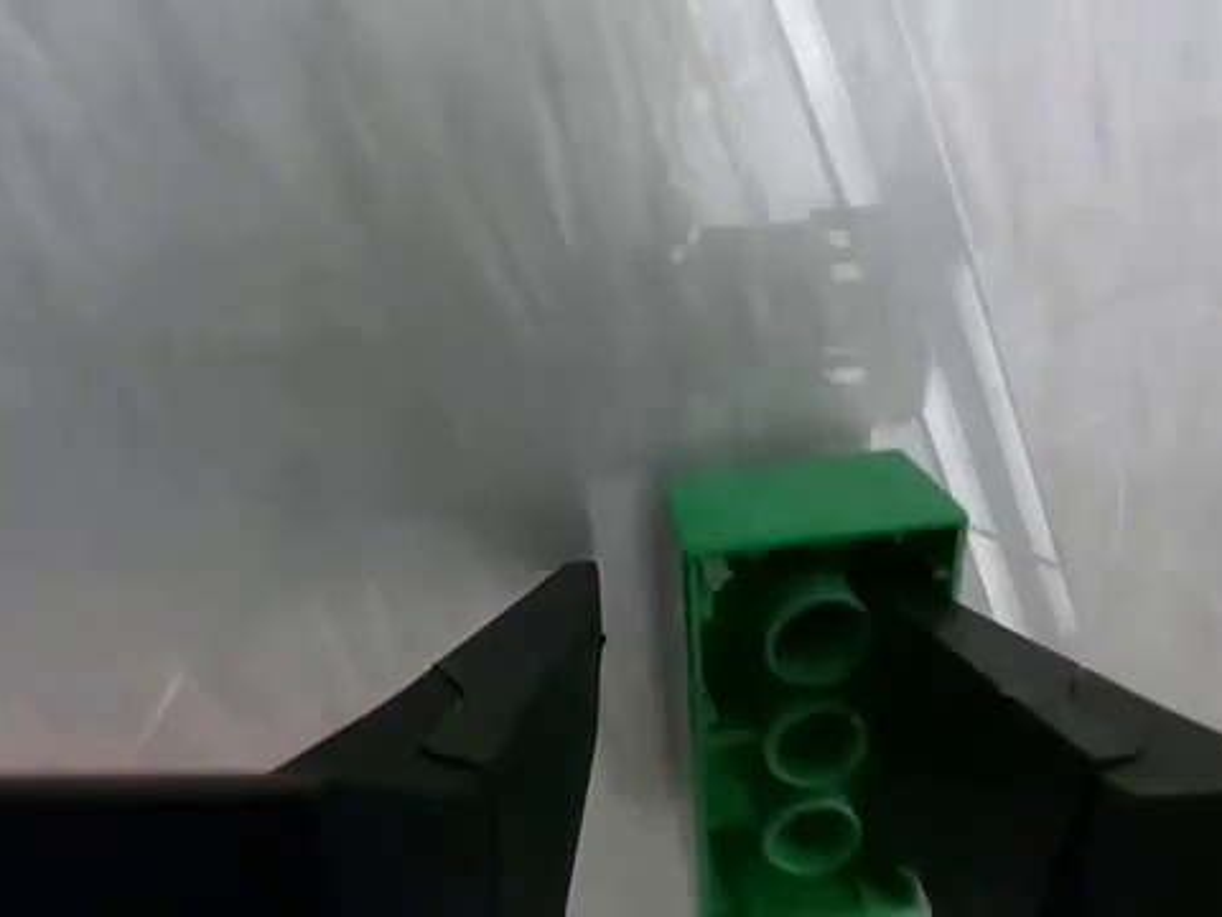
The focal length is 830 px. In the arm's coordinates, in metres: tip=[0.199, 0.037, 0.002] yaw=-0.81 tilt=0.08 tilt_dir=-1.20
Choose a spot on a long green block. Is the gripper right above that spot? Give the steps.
Long green block: pixel (803, 668)
Going straight down, the gripper lands at: (727, 600)
Offset right in the picture: about 0.006 m
Offset up in the picture: about -0.001 m
Picture right, in the arm's axes = (cos(yaw), sin(yaw)) = (cos(-0.81), sin(-0.81)) = (0.689, -0.724)
Picture up, in the arm's axes = (-sin(yaw), cos(yaw)) = (0.724, 0.689)
Move = offset right * picture right + offset up * picture up = 0.006 * (0.689, -0.724) + (-0.001) * (0.724, 0.689) = (0.003, -0.005) m
New position = tip + move = (0.199, 0.037) + (0.003, -0.005) = (0.202, 0.032) m
Length of the move = sqrt(0.003^2 + (-0.005)^2) = 0.006 m
Lined up (within 0.02 m)? 0.006 < 0.02, so yes
